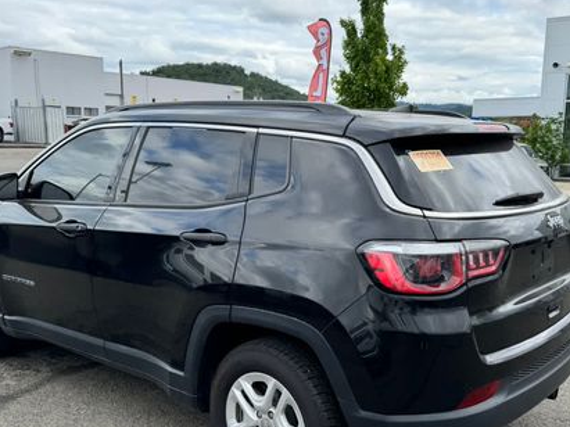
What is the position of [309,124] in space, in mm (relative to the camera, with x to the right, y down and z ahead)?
(110, -388, 2957)

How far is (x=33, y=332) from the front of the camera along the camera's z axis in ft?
13.5

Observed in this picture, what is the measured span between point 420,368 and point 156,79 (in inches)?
2284

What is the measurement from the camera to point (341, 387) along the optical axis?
2.60 m

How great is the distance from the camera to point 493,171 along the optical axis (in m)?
3.06

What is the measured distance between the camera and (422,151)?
2851mm

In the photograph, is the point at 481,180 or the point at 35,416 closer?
the point at 481,180

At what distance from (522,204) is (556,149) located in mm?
21610

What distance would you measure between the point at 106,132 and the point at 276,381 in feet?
6.11

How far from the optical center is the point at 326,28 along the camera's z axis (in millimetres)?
15689

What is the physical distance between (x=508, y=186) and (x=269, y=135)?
43.8 inches

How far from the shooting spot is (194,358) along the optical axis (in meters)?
3.08

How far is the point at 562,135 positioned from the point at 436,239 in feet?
75.7

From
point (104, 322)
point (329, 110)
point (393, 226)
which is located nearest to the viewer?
point (393, 226)

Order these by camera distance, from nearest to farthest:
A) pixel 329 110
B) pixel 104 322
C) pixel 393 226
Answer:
pixel 393 226 < pixel 329 110 < pixel 104 322

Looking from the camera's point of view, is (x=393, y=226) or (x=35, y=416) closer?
(x=393, y=226)

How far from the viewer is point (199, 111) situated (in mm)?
3466

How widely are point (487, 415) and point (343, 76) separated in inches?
604

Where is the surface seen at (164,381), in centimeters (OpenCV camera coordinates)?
(-60, 83, 328)

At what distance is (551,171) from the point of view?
23449 mm

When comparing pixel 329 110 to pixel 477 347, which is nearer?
pixel 477 347

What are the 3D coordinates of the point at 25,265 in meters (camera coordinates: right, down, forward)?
(-1.55, 0.31, 4.05)

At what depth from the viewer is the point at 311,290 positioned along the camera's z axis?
8.62 feet
